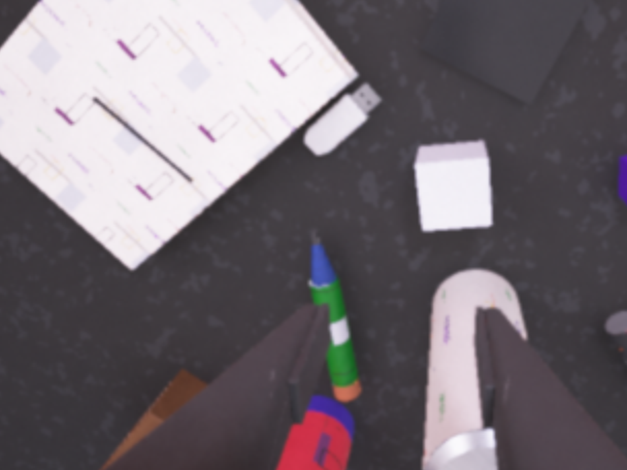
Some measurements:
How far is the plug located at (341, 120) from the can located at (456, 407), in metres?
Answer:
Somewhere around 0.157 metres.
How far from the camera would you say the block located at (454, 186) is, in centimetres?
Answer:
Close to 23.3 centimetres.
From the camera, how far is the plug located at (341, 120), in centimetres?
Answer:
Maybe 26.4 centimetres.
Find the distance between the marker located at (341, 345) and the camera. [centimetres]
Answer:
Approximately 31.4 centimetres.
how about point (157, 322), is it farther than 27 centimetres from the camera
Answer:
Yes
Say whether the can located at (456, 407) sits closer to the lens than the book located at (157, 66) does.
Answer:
Yes
